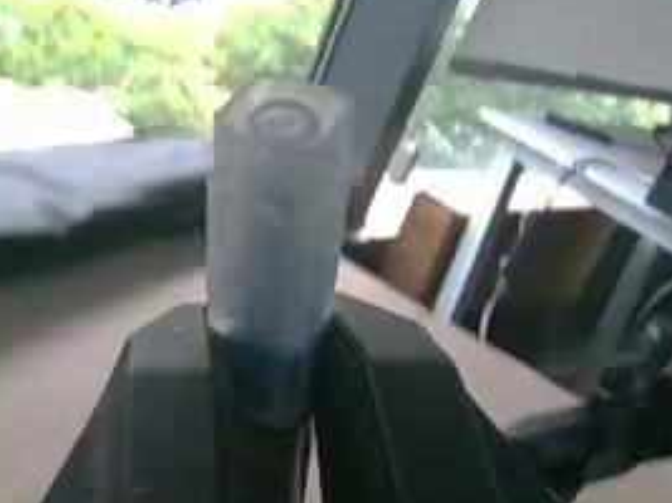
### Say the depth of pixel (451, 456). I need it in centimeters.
Approximately 7.1 cm.

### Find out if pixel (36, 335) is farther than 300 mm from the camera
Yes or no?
Yes.

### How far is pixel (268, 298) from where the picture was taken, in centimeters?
Approximately 8.4 cm.

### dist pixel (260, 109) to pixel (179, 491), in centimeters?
Approximately 3.1 cm.

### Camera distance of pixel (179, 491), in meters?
Approximately 0.066 m.

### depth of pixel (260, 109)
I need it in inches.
Approximately 3.1 in.

